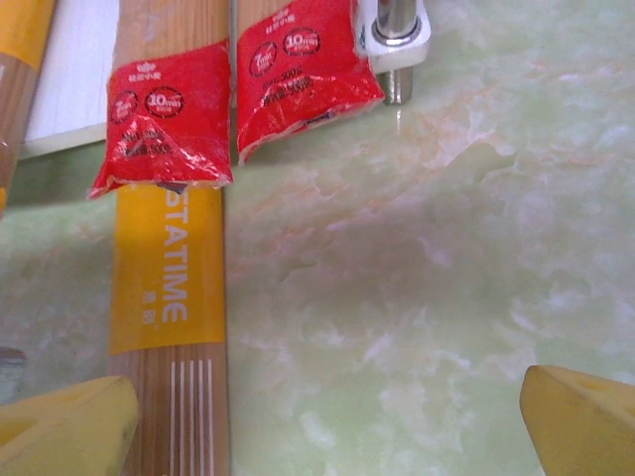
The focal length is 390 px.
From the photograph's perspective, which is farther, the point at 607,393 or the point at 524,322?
the point at 524,322

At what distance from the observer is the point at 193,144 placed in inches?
8.51

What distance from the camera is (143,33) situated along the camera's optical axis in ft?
0.784

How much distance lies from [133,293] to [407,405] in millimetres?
194

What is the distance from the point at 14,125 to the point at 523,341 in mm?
368

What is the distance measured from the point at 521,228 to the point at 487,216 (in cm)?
2.2

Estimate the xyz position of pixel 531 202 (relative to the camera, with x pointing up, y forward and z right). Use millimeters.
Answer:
(24, 260, 143)

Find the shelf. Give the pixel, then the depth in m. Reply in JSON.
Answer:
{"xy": [69, 94], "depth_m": 0.283}

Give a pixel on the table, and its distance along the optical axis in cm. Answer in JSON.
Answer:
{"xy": [446, 248], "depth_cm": 26.1}

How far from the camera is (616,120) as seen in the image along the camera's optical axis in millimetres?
267

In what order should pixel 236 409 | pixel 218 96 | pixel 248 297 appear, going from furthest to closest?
pixel 248 297 > pixel 236 409 > pixel 218 96

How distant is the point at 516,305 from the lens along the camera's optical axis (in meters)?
0.242

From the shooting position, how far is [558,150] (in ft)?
0.880

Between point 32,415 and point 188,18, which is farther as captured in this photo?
point 188,18

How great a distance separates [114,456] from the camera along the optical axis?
85 millimetres

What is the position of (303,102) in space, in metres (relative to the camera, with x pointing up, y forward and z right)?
(0.071, 0.202, -0.009)

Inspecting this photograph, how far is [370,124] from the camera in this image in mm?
302

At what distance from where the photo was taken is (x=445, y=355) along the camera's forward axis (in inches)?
9.45

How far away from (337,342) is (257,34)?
19.6 centimetres
